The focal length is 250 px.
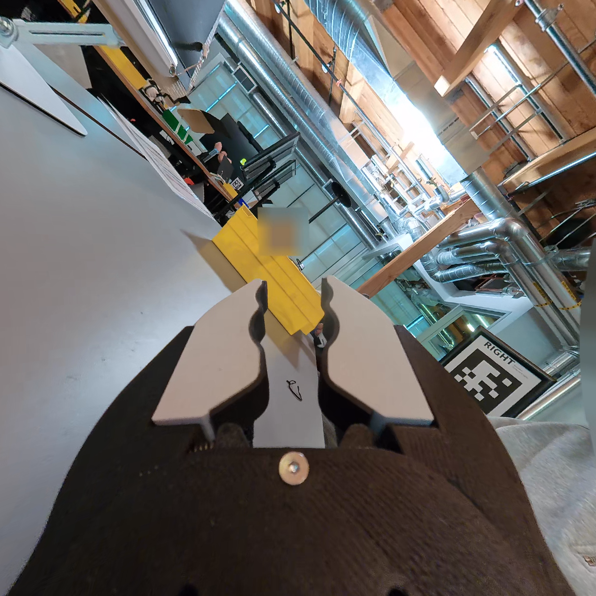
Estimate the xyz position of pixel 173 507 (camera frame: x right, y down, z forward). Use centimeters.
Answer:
(-2.2, 3.8, 4.5)

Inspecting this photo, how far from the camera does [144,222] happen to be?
29.6 cm

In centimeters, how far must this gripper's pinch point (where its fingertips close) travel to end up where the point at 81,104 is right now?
55.1

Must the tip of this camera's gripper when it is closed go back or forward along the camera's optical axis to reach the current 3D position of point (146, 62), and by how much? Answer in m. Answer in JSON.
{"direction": "forward", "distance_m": 0.154}

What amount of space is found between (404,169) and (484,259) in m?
1.85

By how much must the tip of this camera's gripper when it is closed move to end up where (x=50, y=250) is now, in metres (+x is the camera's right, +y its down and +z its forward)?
(-0.145, -0.018, 0.004)

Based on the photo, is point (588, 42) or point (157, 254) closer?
point (157, 254)

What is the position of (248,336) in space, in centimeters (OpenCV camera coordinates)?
(-1.7, 1.4, 8.7)

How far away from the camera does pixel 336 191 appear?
3.46m

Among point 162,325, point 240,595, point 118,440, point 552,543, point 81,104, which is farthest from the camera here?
point 81,104

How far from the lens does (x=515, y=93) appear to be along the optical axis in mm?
2403

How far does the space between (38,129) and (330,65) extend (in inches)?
223.50

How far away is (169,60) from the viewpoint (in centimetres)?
30.0

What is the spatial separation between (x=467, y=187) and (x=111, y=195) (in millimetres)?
3140

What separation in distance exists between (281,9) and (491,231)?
14.488 ft

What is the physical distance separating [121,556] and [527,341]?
12.528 feet

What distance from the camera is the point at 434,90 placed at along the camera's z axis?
2349 mm

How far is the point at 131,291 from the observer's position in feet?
0.61

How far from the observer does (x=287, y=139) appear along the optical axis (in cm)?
116.6

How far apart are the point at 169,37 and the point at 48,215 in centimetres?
29.0

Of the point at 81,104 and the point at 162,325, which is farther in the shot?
the point at 81,104

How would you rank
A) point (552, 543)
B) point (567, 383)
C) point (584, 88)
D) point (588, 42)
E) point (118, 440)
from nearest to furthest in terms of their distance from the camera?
point (118, 440) → point (552, 543) → point (588, 42) → point (584, 88) → point (567, 383)

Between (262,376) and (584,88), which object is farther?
(584,88)

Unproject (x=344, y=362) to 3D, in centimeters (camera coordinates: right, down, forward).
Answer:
(1.4, 2.0, 7.8)

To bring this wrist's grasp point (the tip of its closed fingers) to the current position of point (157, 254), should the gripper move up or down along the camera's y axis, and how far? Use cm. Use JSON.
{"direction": "up", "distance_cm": 3.7}

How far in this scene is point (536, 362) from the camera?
2.77m

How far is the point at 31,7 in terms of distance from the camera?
2694 mm
